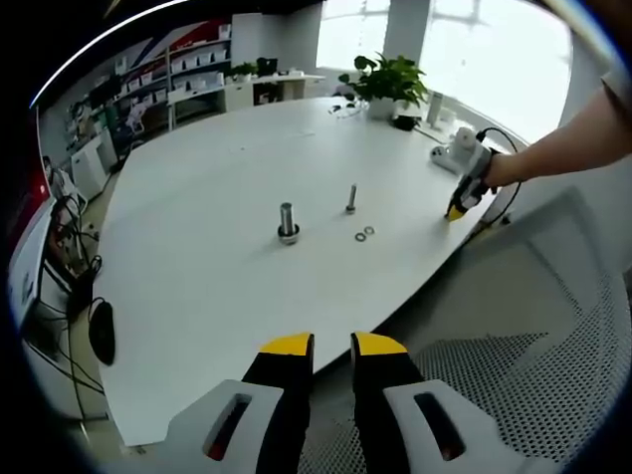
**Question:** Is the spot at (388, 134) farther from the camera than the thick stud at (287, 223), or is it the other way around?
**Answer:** The spot at (388, 134).

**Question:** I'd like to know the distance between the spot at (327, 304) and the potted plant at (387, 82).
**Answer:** About 94.0cm.

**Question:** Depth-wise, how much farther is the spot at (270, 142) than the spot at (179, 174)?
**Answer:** About 11.9cm.

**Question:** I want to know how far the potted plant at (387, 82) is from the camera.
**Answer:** About 71.1cm.

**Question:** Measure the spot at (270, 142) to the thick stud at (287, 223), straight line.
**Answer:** About 42.5cm.

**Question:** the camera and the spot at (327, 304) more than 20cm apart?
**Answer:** Yes.

